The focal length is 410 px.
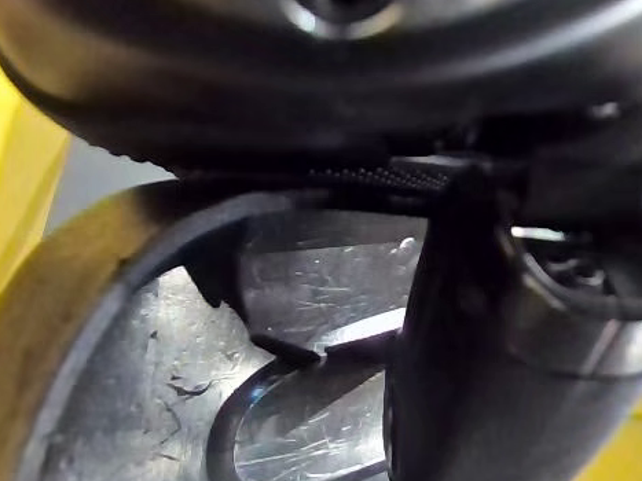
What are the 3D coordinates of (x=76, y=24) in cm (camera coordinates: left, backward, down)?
(2.5, -4.6, -2.2)

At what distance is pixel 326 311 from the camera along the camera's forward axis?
88 mm

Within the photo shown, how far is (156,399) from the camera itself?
7.6 centimetres

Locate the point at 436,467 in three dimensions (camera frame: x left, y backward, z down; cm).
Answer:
(-2.1, -7.1, 4.2)

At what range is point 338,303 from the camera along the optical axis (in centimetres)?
8.9

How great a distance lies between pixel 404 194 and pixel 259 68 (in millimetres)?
34

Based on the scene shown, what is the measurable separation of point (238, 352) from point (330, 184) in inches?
1.49

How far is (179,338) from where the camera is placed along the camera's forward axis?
0.251 ft

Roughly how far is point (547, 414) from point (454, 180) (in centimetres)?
3.6

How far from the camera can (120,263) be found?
6.1 centimetres

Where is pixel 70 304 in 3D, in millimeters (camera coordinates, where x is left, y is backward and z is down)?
(36, -60, 9)

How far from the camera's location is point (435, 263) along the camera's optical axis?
64 millimetres

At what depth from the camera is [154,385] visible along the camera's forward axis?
0.250ft

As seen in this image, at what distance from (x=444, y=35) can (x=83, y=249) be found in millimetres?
58

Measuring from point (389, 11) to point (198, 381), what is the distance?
0.07 metres

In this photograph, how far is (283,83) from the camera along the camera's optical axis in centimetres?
4.8

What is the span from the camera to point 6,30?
0.166 ft

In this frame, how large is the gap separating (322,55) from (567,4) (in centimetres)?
2.4
